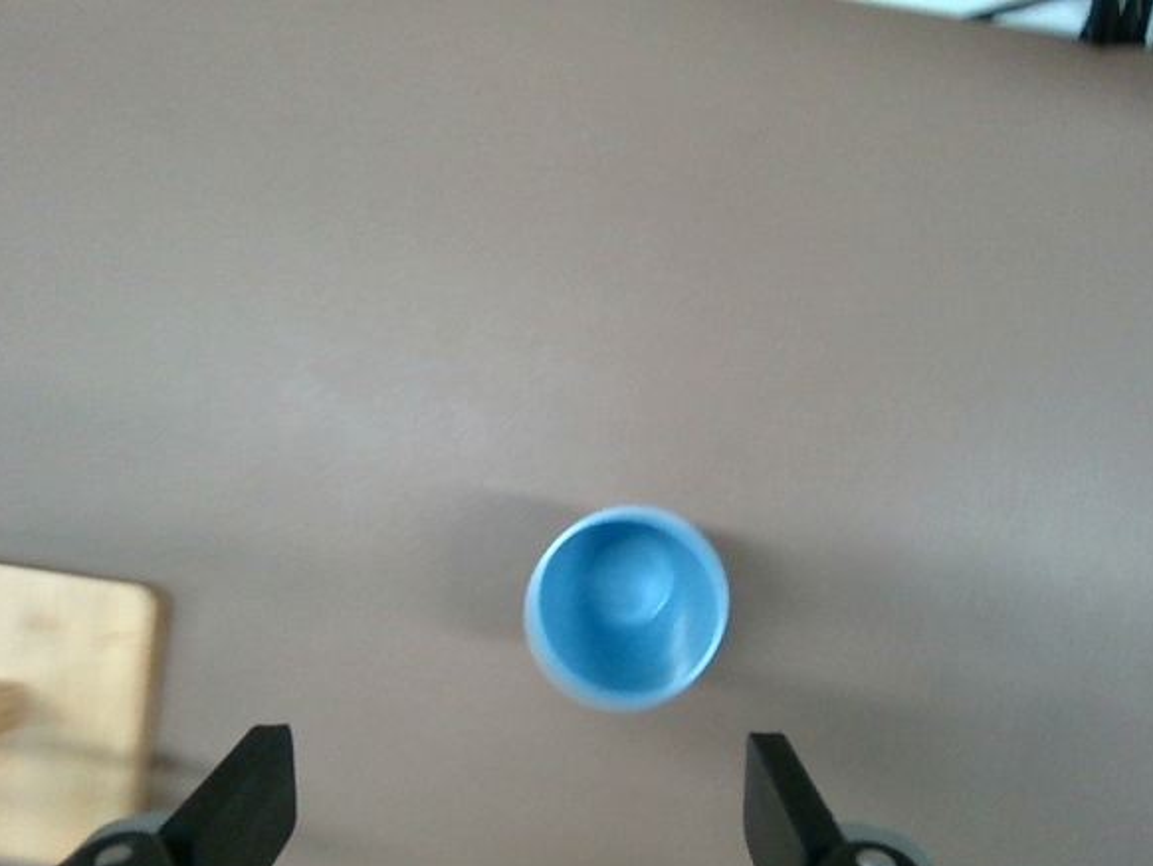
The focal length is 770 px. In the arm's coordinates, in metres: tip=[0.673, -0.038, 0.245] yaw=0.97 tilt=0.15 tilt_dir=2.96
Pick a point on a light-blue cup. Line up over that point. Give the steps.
Light-blue cup: pixel (627, 605)
Spot straight below the gripper: (578, 628)
Gap right in the picture: about 0.024 m
Gap up in the picture: about 0.009 m
Picture right, in the arm's axes = (cos(yaw), sin(yaw)) = (cos(0.97), sin(0.97)) = (0.565, 0.825)
Picture up, in the arm's axes = (-sin(yaw), cos(yaw)) = (-0.825, 0.565)
Move = gap right * picture right + gap up * picture up = 0.024 * (0.565, 0.825) + 0.009 * (-0.825, 0.565) = (0.006, 0.025) m
Goal = tip + move = (0.673, -0.038) + (0.006, 0.025) = (0.679, -0.013) m
Length of the move = sqrt(0.006^2 + 0.025^2) = 0.026 m
Lined up already (within 0.02 m)? 0.026 >= 0.02, so no
